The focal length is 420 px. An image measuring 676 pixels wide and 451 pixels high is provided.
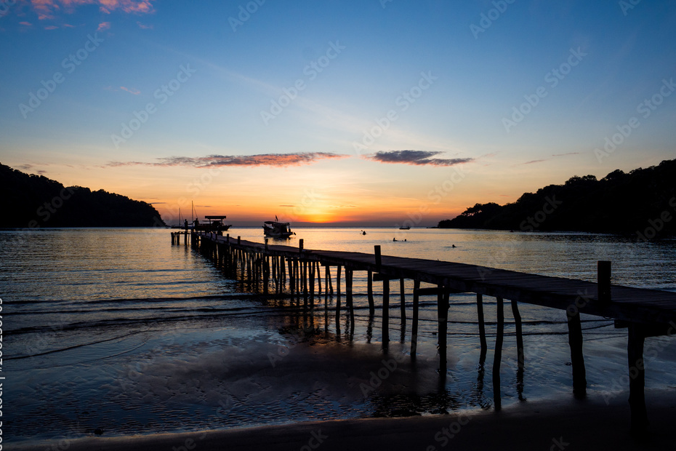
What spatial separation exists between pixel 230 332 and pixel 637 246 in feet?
200

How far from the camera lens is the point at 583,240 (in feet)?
246

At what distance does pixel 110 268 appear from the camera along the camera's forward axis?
3235 cm

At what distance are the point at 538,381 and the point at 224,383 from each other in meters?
6.07

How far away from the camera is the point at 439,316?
30.2 feet

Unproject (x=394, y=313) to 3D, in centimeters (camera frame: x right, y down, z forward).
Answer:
(224, 349, 1648)

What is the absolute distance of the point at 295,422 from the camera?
20.1 feet

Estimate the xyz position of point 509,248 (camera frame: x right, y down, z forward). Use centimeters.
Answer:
(2511, 339, 6068)

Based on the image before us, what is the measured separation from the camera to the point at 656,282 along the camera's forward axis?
80.3ft

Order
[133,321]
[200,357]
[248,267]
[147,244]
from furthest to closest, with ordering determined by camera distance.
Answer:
[147,244] → [248,267] → [133,321] → [200,357]

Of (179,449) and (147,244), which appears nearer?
(179,449)

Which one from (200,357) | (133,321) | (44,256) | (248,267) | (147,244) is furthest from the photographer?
(147,244)

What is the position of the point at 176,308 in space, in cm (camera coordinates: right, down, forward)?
(-672, 347, 1739)

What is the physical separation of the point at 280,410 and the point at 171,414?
170 centimetres

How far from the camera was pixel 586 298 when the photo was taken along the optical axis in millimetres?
5901

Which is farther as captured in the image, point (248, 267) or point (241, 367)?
point (248, 267)

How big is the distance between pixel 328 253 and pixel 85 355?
859cm

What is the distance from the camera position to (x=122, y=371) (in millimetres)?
9009

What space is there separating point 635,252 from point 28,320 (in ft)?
182

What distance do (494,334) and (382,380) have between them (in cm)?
580

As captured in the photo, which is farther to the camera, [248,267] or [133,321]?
[248,267]

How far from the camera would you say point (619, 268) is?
3278cm

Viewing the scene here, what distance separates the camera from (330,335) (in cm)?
1242
